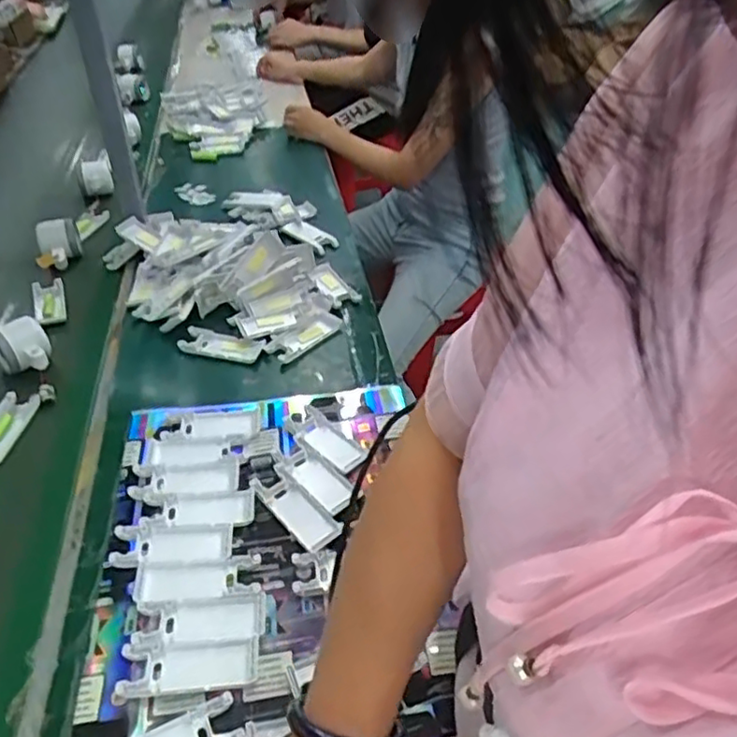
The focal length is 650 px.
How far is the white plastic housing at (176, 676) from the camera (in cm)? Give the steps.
Opposite edges: (115, 685), (257, 667)
Real size ≈ 11.3 cm
Size in pixels = √((257 − 115)² + (685 − 667)²) = 143 px
Distance = focal length × real size ÷ size in pixels = 650 × 11.3 ÷ 143 = 51.4 cm
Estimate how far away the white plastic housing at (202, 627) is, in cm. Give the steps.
Opposite edges: (123, 645), (265, 619)
Real size ≈ 11.9 cm
Size in pixels = √((265 − 123)² + (645 − 619)²) = 144 px
Distance = focal length × real size ÷ size in pixels = 650 × 11.9 ÷ 144 = 53.7 cm
